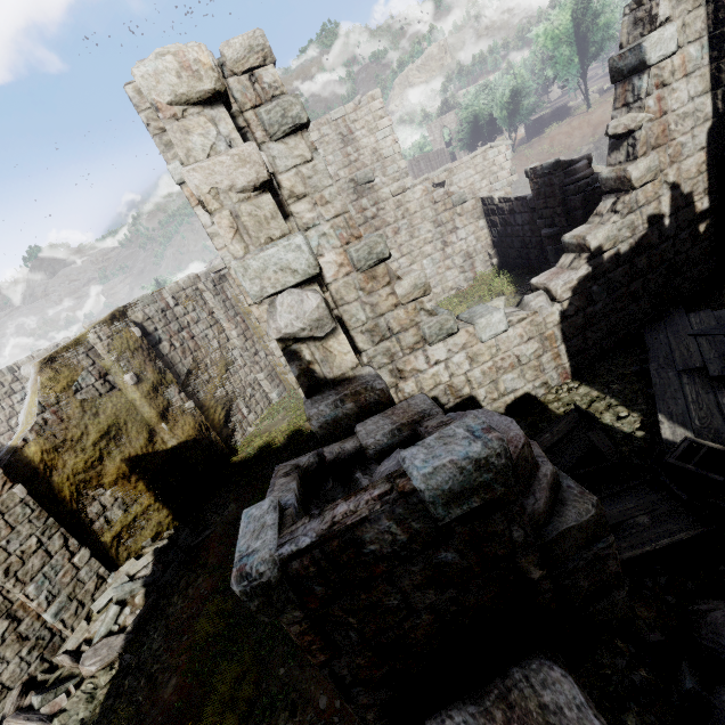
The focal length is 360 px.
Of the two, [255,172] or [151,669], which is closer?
[255,172]

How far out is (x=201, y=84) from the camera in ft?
11.9

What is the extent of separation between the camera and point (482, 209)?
16.2m

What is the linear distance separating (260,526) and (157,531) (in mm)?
11236

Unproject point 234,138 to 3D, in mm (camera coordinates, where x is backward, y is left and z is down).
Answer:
(-3800, 1335, -2336)

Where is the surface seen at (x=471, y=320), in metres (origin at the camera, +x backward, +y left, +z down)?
(-7.47, -2.23, -0.86)

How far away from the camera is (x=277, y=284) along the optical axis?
3539mm

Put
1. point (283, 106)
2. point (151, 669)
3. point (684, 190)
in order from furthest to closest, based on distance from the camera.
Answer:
point (684, 190) → point (151, 669) → point (283, 106)

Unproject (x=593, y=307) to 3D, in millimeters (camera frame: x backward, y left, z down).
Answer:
(-7864, -4982, -1198)

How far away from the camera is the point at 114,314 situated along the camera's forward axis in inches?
426

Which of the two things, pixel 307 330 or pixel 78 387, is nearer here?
pixel 307 330

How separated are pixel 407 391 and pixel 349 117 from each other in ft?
55.2

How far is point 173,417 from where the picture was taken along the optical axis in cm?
1179

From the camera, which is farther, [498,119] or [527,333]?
[498,119]

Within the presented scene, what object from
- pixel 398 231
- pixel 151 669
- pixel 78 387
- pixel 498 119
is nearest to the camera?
pixel 151 669

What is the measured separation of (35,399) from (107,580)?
16.0 ft

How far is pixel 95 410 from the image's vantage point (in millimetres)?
9949

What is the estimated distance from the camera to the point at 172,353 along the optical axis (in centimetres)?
1256

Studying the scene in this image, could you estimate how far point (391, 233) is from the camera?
1556 centimetres

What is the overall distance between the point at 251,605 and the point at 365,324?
5600 millimetres

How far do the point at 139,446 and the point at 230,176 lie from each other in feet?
32.5

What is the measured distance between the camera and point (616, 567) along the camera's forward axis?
232 centimetres

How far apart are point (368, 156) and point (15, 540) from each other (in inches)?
780
